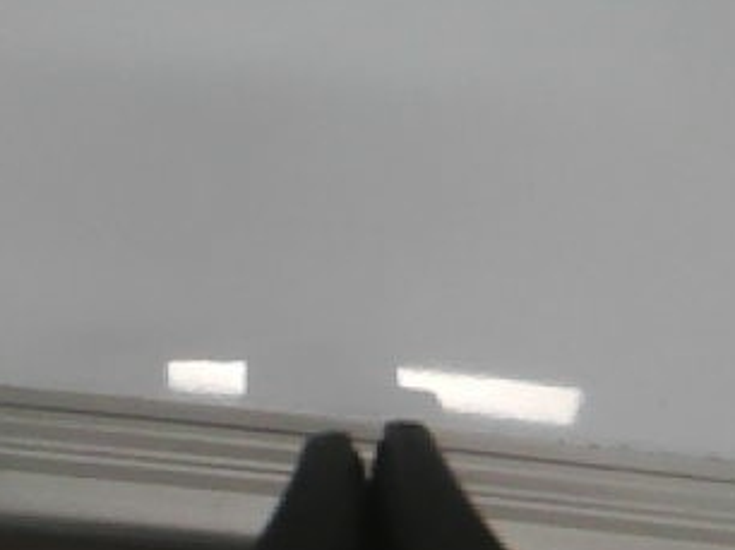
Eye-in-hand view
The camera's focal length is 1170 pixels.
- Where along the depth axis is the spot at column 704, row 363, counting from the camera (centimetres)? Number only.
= 18.6
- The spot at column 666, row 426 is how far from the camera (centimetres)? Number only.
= 18.5
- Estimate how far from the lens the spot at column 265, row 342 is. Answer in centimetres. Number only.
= 18.2
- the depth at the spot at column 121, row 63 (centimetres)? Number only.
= 18.1
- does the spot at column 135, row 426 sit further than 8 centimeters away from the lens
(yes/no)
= yes
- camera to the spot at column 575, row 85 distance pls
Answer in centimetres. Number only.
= 18.5
